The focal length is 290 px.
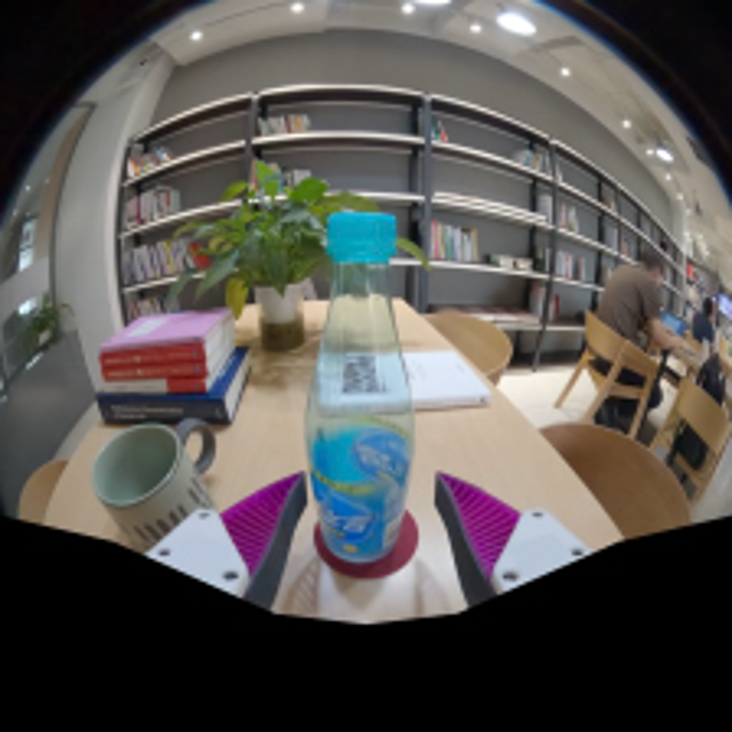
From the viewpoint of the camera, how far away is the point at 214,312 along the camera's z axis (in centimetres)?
40.1

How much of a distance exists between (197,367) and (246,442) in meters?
0.11

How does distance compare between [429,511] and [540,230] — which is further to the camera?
[540,230]

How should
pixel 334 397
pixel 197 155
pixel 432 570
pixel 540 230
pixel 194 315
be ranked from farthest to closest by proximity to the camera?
pixel 540 230 > pixel 197 155 > pixel 194 315 > pixel 432 570 > pixel 334 397

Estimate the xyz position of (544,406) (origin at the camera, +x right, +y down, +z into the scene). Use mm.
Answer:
(1211, 286, 1673)

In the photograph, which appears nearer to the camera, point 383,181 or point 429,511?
point 429,511

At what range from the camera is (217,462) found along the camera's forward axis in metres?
0.28

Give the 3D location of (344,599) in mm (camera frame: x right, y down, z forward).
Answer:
(-17, 171, 154)

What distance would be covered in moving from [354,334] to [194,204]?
7.150 ft

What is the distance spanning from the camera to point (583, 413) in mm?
1571

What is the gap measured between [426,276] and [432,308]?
378mm

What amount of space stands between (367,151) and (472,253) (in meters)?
1.03

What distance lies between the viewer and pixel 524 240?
76.94 inches

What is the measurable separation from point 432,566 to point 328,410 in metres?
0.16

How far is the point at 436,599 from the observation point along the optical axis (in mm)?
151

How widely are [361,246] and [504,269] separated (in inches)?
77.89

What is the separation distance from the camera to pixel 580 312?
230.3cm

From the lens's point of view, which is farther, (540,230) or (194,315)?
(540,230)

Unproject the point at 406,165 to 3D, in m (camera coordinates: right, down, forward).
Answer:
(0.277, -1.407, 1.631)

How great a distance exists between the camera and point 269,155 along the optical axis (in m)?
1.47

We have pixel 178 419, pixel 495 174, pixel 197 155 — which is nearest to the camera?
pixel 178 419

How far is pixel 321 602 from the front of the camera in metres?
0.15

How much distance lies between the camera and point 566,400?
1738 mm
